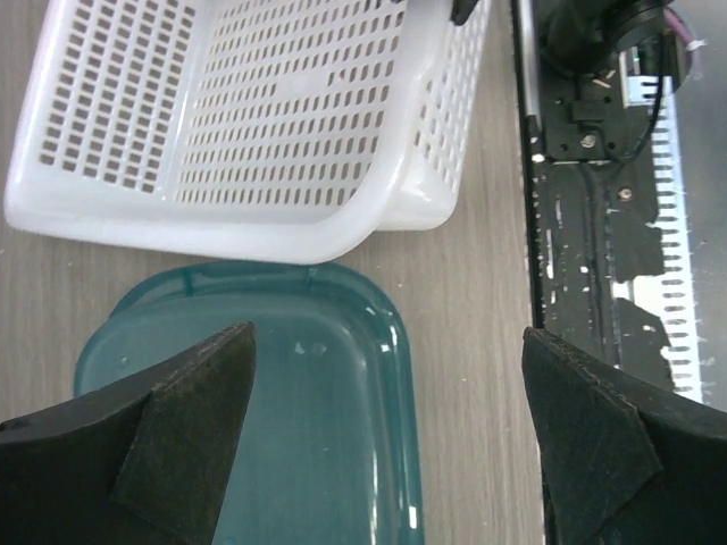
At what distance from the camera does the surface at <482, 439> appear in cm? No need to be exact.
about 39 centimeters
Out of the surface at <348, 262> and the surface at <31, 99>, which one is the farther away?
the surface at <348, 262>
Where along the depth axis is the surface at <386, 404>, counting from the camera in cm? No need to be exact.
about 39 centimeters
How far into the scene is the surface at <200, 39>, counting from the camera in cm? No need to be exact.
about 40 centimeters
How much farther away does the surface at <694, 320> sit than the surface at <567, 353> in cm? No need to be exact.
about 28 centimeters
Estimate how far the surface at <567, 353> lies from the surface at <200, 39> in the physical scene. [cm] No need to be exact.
about 40 centimeters
